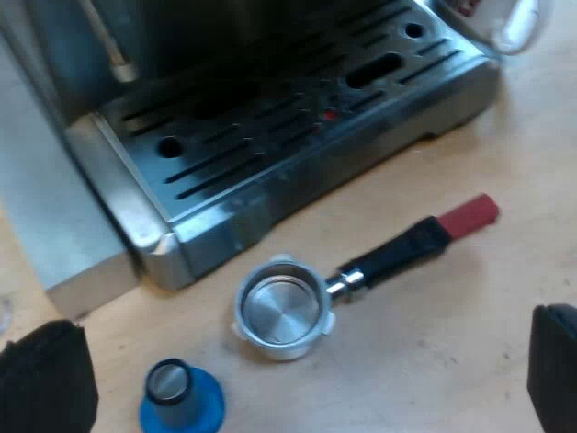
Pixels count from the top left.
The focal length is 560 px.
the blue tamper near (180,399) or the mug near (497,19) nearer to camera -> blue tamper
point (542,244) or the metal holder near (279,309) nearer to camera -> metal holder near (279,309)
Is the separation between point (146,293) and the camera under 200 mm? -> No.
